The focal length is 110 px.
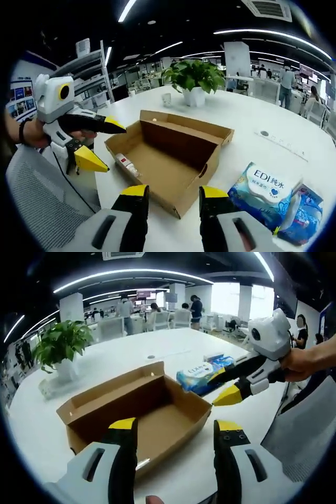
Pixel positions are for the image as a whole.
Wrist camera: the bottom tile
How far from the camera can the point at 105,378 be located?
424mm

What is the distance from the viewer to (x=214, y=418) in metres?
0.28

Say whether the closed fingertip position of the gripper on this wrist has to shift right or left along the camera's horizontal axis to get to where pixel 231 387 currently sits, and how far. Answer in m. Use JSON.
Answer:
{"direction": "right", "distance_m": 0.094}

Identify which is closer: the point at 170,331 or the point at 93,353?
the point at 93,353

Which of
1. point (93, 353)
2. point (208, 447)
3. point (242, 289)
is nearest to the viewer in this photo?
point (208, 447)

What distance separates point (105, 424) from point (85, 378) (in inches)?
13.48

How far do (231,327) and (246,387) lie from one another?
194.45 inches

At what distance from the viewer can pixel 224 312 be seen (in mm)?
4476

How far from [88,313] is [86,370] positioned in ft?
20.20

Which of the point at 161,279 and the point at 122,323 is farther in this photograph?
the point at 161,279

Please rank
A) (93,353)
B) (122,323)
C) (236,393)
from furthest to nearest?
(122,323) → (93,353) → (236,393)

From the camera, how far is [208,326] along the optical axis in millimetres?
3533

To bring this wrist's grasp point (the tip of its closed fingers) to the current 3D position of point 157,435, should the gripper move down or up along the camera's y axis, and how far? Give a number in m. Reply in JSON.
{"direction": "down", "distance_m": 0.097}

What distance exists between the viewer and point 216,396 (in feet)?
1.15

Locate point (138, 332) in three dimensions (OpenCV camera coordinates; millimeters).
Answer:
(-987, -1208, 2994)

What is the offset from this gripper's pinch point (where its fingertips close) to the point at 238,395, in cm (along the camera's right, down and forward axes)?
(10.1, -1.9, 2.0)

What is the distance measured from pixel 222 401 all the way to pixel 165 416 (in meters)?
0.17

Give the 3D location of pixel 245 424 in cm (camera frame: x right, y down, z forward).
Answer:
(20.8, 14.7, 24.7)

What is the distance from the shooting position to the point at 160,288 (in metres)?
5.45

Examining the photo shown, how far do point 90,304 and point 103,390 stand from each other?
657.1cm

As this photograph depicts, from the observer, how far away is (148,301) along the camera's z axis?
3131 mm

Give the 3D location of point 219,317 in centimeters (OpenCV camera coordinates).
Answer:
(190.3, -227.5, 382.3)

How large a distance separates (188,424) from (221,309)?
5.96 metres

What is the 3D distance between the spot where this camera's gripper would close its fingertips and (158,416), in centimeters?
17.7

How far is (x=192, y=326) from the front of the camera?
136.35 inches

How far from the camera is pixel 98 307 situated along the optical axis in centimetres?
418.5

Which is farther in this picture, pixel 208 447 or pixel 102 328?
pixel 102 328
